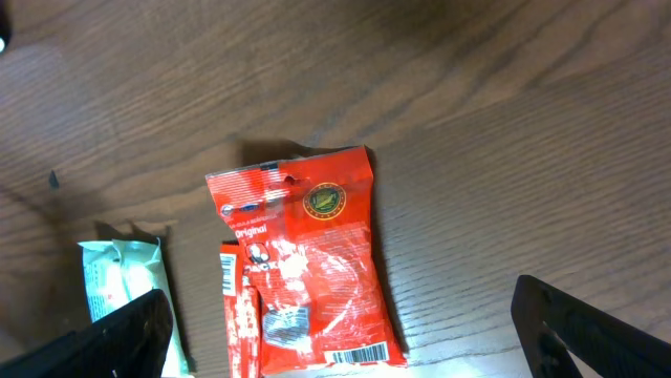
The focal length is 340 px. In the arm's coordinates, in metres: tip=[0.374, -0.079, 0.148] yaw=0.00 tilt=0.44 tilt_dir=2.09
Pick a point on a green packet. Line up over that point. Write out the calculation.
Green packet: pixel (124, 271)
Where the gripper would land: (382, 225)
Offset right in the image: about -0.206 m
Offset up in the image: about -0.043 m
Image right, in the arm's axes = (cos(yaw), sin(yaw)) = (cos(0.00), sin(0.00)) = (1.000, 0.000)
Image up, in the arm's axes = (-sin(yaw), cos(yaw)) = (0.000, 1.000)
Move = offset right * image right + offset up * image up = -0.206 * (1.000, 0.000) + (-0.043) * (0.000, 1.000) = (-0.206, -0.043) m
Goal = tip + move = (0.374, -0.079) + (-0.206, -0.043) = (0.168, -0.122) m
Length of the move = sqrt((-0.206)^2 + (-0.043)^2) = 0.210 m
Lined up before the move (within 0.02 m)? 0.210 >= 0.02, so no
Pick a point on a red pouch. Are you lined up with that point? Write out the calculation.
Red pouch: pixel (241, 294)
Where the gripper would land: (382, 225)
Offset right in the image: about -0.110 m
Offset up in the image: about -0.059 m
Image right, in the arm's axes = (cos(yaw), sin(yaw)) = (cos(0.00), sin(0.00)) = (1.000, 0.000)
Image up, in the arm's axes = (-sin(yaw), cos(yaw)) = (0.000, 1.000)
Move = offset right * image right + offset up * image up = -0.110 * (1.000, 0.000) + (-0.059) * (0.000, 1.000) = (-0.110, -0.059) m
Goal = tip + move = (0.374, -0.079) + (-0.110, -0.059) = (0.264, -0.138) m
Length of the move = sqrt((-0.110)^2 + (-0.059)^2) = 0.125 m
Lined up (within 0.02 m)? 0.125 >= 0.02, so no
